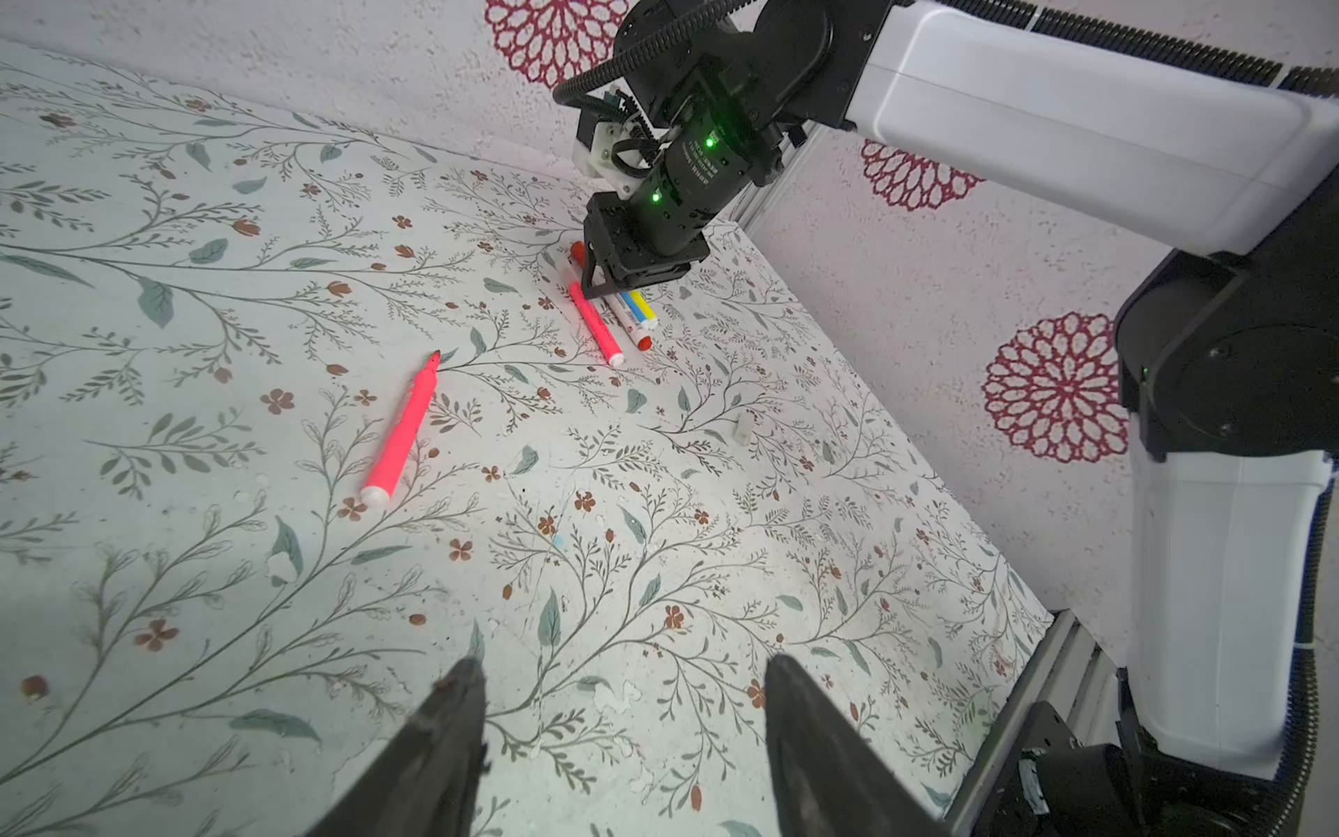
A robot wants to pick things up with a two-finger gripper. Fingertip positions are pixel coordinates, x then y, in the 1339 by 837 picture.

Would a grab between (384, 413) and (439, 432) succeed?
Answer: Yes

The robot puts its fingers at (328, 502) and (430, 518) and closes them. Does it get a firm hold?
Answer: No

